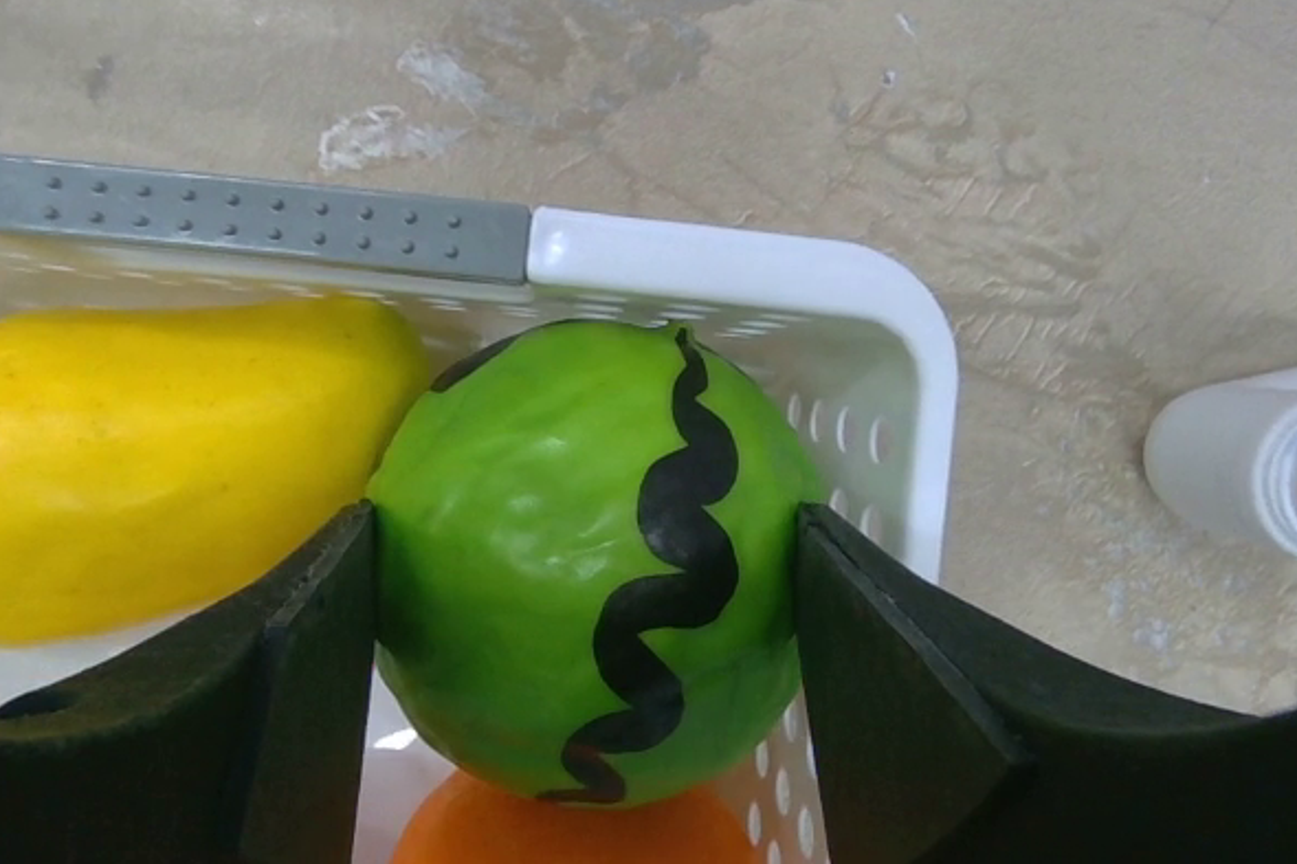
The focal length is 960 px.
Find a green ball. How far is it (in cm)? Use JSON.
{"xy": [596, 478], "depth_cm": 13.2}
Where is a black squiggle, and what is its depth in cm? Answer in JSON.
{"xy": [660, 601], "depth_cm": 12.9}
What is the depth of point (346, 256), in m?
0.14
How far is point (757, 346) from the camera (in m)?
0.17
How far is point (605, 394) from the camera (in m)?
0.14
